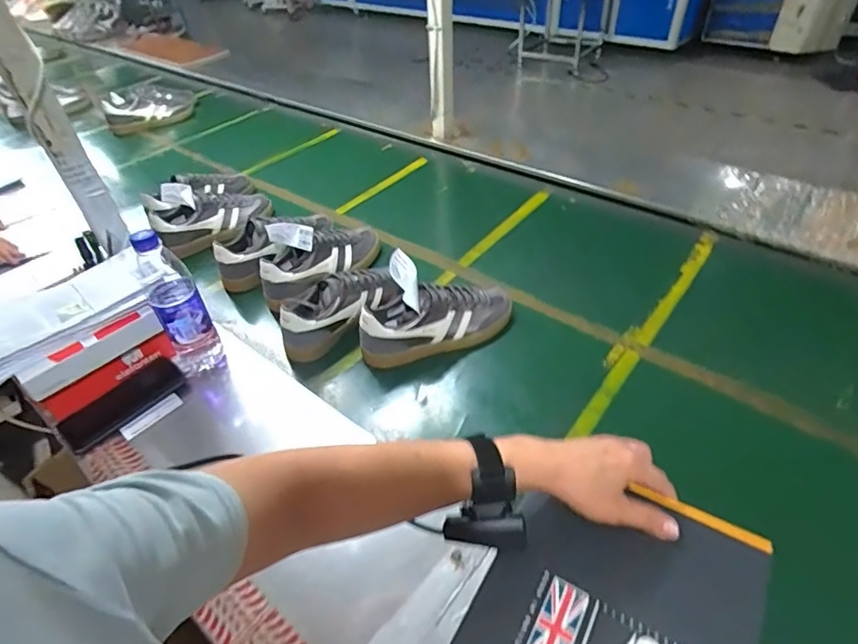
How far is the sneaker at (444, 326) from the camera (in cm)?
80.2
